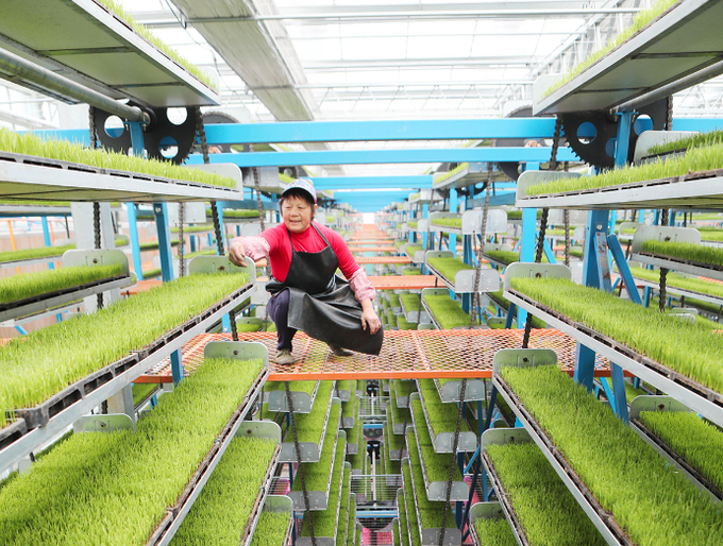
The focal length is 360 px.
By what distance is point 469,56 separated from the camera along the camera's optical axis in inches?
251

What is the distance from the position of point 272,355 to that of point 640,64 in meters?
2.42

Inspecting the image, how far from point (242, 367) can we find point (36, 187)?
4.15ft

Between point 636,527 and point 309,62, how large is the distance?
7.12 metres

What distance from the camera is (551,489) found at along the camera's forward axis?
1.67 metres

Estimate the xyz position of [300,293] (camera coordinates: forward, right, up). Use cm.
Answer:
(201, -34, -11)

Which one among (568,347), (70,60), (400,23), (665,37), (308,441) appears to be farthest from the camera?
(400,23)

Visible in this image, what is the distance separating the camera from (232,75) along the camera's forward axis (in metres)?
7.20

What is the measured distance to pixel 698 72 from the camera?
1576 mm

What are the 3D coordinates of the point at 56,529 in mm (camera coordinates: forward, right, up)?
(997, -838, -707)

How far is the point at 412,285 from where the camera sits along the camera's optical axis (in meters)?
5.47

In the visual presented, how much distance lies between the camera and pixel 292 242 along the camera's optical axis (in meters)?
2.02

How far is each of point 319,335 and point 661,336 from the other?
1.52 meters

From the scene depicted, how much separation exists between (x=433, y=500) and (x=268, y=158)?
11.2ft

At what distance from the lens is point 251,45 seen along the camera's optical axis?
12.4 feet

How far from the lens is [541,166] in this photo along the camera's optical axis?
417 cm

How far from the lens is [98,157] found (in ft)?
3.61

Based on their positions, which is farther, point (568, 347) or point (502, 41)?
point (502, 41)

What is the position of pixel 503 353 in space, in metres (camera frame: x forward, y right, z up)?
(2.07, 0.81, -0.46)

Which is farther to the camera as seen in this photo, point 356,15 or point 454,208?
point 454,208

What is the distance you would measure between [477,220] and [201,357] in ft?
8.30

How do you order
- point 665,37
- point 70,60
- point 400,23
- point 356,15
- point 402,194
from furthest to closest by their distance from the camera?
point 402,194 → point 400,23 → point 356,15 → point 70,60 → point 665,37

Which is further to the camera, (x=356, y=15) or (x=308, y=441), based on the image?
(x=356, y=15)
